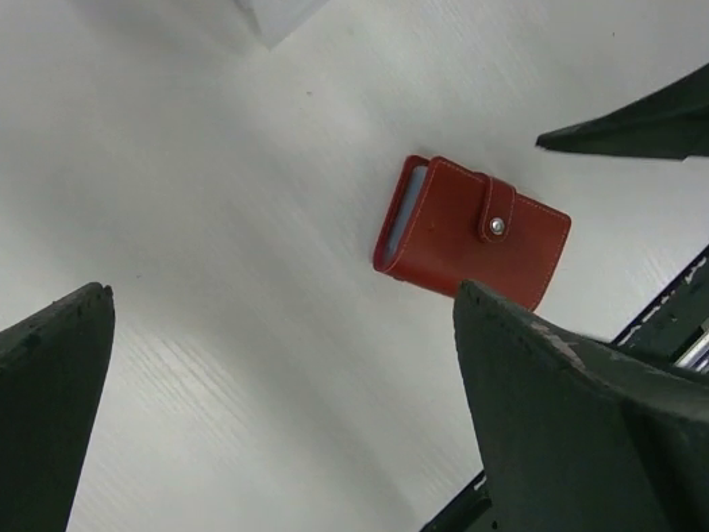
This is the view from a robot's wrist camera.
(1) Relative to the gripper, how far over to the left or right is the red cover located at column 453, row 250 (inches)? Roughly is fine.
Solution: 4 in right.
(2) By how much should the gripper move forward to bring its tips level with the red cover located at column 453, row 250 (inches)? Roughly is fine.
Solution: 5 in.
